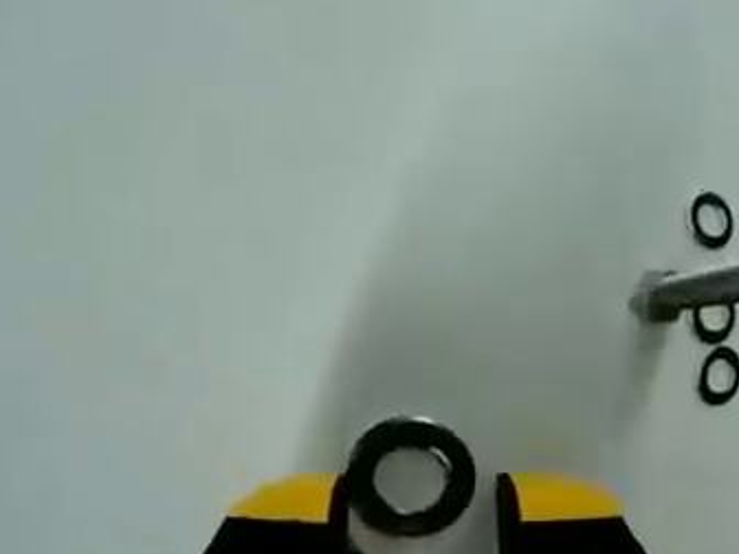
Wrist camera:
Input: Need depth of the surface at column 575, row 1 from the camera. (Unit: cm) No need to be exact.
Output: 14
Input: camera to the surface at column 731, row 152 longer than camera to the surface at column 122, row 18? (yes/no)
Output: No
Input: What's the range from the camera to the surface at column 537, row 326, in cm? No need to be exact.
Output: 13
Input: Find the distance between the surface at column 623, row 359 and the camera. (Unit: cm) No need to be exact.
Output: 12
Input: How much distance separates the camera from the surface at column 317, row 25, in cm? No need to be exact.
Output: 15
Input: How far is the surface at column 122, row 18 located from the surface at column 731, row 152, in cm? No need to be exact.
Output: 25
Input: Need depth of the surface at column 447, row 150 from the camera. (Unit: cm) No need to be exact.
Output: 14
